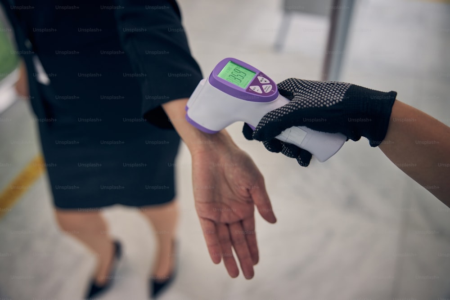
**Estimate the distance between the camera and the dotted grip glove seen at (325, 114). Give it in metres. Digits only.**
0.512

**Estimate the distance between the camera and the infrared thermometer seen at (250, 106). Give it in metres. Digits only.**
0.538

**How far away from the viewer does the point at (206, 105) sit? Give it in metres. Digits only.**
0.543

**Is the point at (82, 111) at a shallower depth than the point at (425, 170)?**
no

